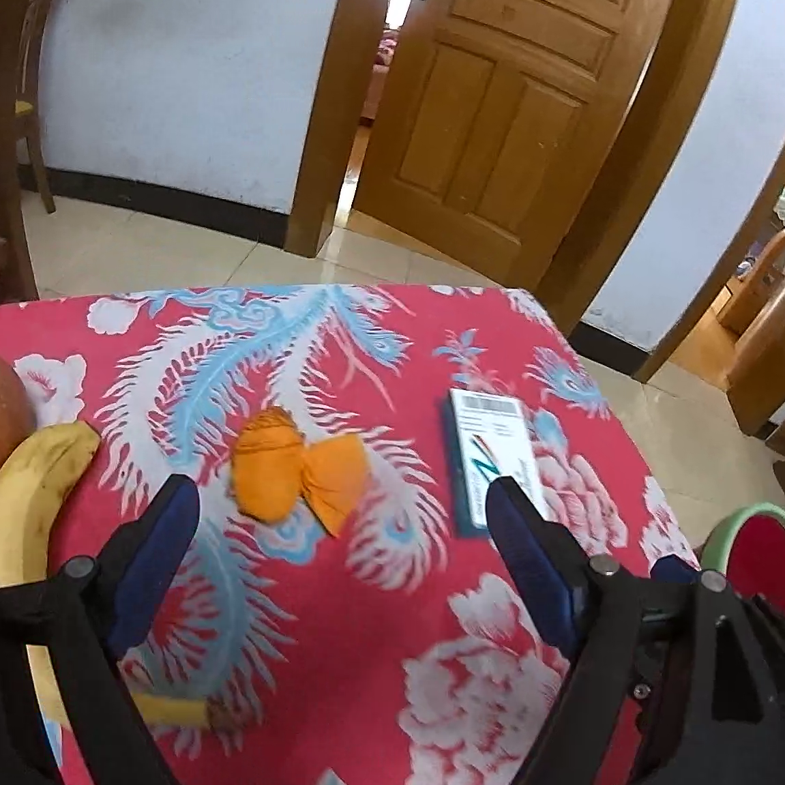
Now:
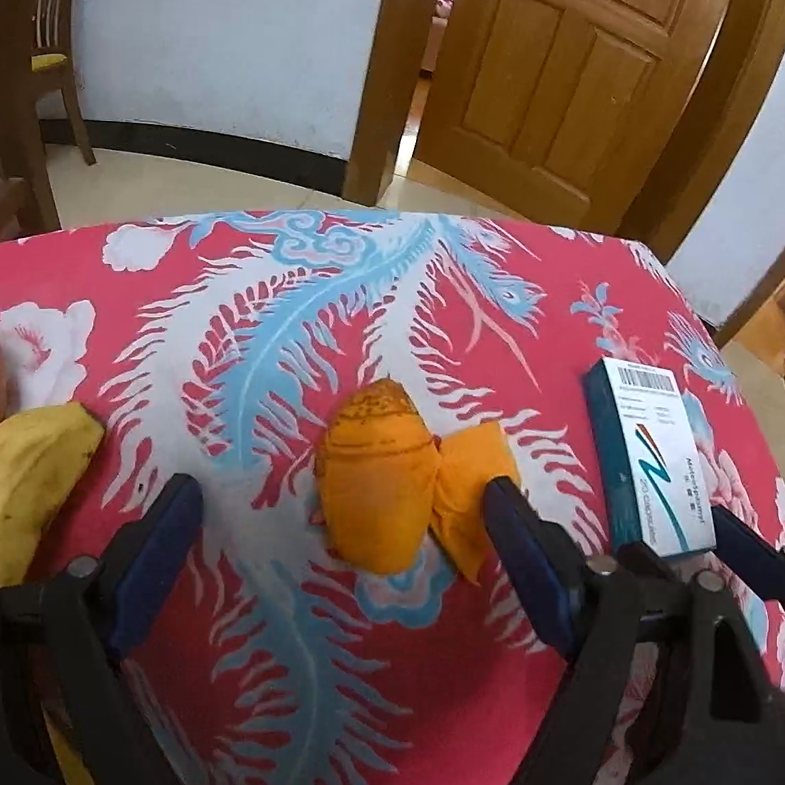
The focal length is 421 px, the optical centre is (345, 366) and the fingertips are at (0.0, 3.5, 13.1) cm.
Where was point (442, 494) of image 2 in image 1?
[308, 477]
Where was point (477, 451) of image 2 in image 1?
[339, 453]
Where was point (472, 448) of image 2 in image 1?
[336, 451]
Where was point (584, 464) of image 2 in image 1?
[428, 463]
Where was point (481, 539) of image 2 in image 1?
[341, 508]
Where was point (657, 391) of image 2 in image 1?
[498, 412]
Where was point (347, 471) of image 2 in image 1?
[244, 460]
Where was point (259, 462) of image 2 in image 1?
[197, 459]
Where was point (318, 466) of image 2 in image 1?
[232, 460]
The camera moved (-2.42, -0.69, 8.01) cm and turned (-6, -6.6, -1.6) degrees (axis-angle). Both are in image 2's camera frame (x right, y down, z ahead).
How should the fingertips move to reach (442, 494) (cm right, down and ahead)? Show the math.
Same point in image 1: (308, 477)
Lens distortion: small
With the camera's turn undone = (308, 477) rotated by (6, 6.6, 1.6) degrees = (355, 430)
Parallax in x = 355 - 442 = -87 px
Pixels from centre = 355 - 345 = 10 px
Depth = (focal length * move right - pixels from centre * move ahead) / parallax = (421 * (-2.42) - 10 * 8.01) / (-87) = (-1018.82 - 80.1) / (-87) = -1098.92 / (-87) = 12.6 cm
Right of the camera: about 3.1 cm
Down from the camera: about 4.0 cm
From the fingertips = (right, down, depth) - fingertips = (3.1, 4.0, 12.6) - (0.0, 3.5, 13.1) = (3.1, 0.5, -0.5) cm
If I closed now, would that point be between the fingertips? maybe
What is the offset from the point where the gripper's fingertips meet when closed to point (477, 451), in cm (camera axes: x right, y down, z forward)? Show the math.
Same point in image 1: (339, 453)
Lens distortion: too large to triangulate
Estimated depth: about 12.9 cm
Right of the camera: about 4.2 cm
Down from the camera: about 2.7 cm
From the fingertips = (right, down, depth) - fingertips = (4.2, 2.7, 12.9) - (0.0, 3.5, 13.1) = (4.2, -0.8, -0.2) cm
If I closed now, would that point be between the fingertips? maybe
